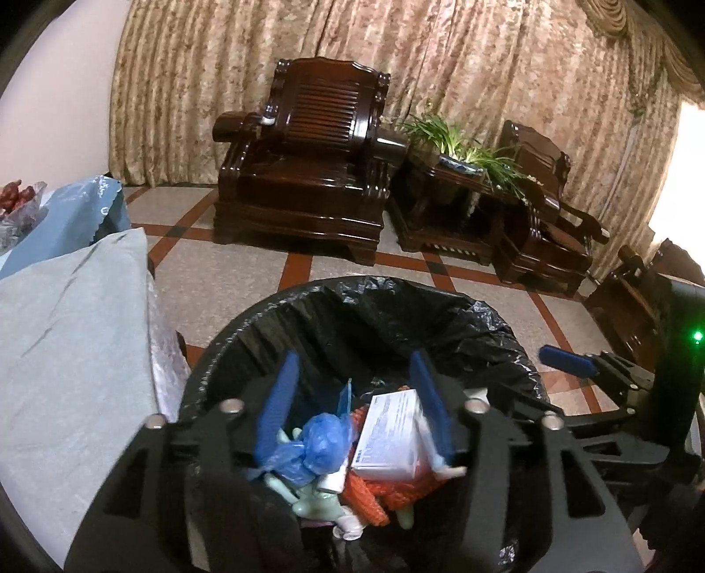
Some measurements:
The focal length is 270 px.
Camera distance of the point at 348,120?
1394 mm
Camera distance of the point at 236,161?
1015 mm
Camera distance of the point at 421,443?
228 mm
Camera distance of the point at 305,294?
286 mm
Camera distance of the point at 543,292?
1526 mm
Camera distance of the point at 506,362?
250 mm
